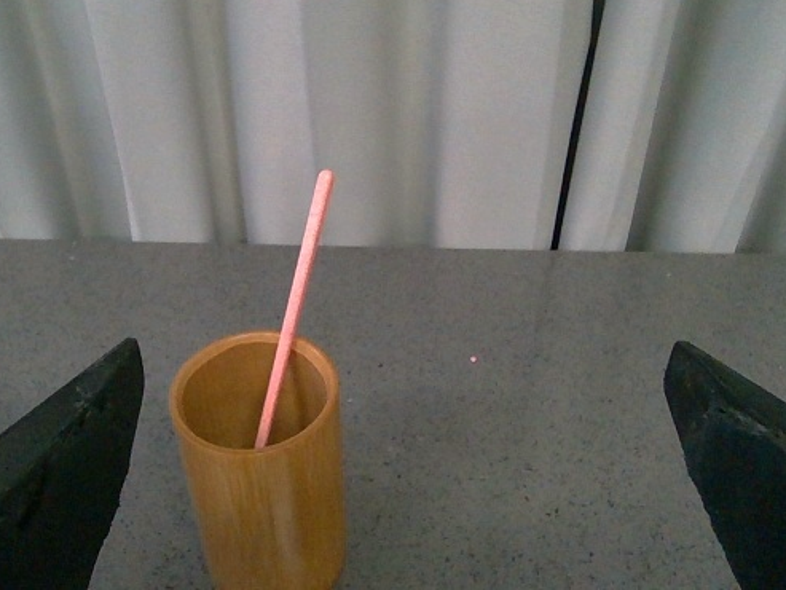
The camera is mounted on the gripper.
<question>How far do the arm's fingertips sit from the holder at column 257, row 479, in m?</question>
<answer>~0.201 meters</answer>
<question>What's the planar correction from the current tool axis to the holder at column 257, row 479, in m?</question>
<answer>Left by 0.044 meters, down by 0.167 meters</answer>
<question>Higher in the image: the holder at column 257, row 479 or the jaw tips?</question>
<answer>The jaw tips</answer>
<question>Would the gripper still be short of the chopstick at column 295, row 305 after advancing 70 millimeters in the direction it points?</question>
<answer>Yes</answer>
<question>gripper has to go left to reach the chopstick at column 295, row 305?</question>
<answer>Yes</answer>
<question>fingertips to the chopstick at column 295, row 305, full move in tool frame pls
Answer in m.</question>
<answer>Left by 0.031 meters, down by 0.132 meters, forward by 0.181 meters</answer>
